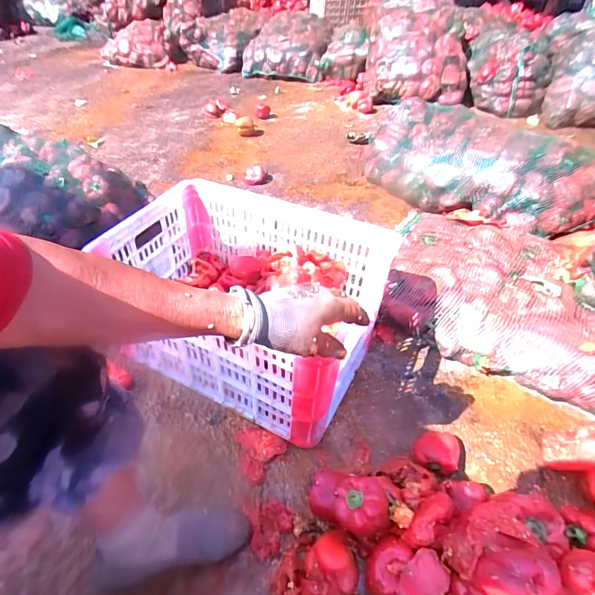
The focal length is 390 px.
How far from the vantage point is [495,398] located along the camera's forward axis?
0.881m

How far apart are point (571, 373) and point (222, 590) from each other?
2.489 ft

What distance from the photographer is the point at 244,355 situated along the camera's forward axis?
661 millimetres

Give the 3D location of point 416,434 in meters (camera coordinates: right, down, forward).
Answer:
(0.233, 0.276, 0.799)

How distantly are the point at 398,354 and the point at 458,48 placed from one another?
1.733 meters

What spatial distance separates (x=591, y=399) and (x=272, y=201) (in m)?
0.762

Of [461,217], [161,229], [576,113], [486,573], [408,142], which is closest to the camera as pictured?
[486,573]

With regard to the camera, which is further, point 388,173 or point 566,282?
point 388,173

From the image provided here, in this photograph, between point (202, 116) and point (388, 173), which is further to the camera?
point (202, 116)

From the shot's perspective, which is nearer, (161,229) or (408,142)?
(161,229)

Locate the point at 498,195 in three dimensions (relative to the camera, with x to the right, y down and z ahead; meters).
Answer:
(0.576, -0.294, 1.218)

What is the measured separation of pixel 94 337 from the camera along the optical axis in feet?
1.061

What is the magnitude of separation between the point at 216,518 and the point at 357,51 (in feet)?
8.264

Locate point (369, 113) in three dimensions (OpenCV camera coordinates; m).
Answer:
(0.368, -0.964, 2.147)

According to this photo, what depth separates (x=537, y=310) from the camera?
0.914 metres

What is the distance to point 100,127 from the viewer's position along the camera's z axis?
2.006m

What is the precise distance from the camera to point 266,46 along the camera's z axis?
2.479 meters

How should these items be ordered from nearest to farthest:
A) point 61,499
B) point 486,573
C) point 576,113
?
point 61,499, point 486,573, point 576,113

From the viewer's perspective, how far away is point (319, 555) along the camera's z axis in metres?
0.583

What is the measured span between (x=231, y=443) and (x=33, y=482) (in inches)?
18.09

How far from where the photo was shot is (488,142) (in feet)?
4.300

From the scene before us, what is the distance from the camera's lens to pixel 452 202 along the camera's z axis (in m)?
1.301

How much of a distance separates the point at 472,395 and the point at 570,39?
6.824ft
